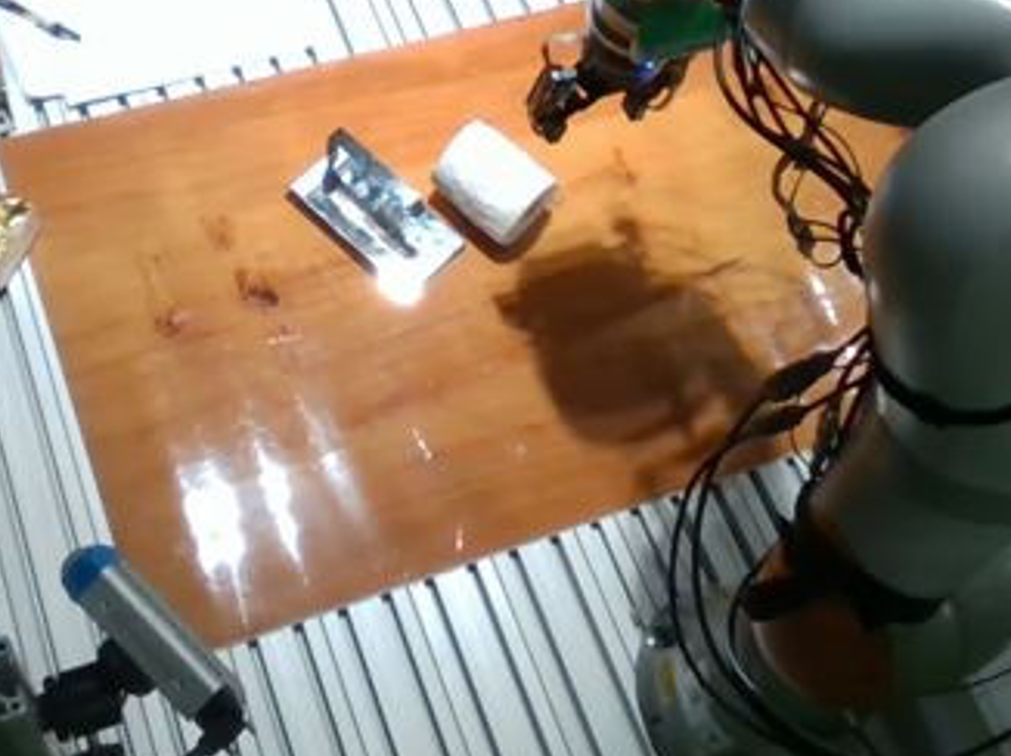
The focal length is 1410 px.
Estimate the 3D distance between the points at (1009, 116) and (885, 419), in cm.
23.0
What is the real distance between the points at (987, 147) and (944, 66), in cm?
12.6
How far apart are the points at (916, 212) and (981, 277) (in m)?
0.046
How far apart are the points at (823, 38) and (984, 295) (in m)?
0.205
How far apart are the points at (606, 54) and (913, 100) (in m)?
0.391
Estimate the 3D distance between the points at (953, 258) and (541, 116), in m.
0.596
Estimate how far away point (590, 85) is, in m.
1.258
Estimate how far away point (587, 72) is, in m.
1.240
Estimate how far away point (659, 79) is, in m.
1.312
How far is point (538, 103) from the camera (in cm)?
127.9
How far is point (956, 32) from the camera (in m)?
0.811
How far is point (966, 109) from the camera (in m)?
0.739
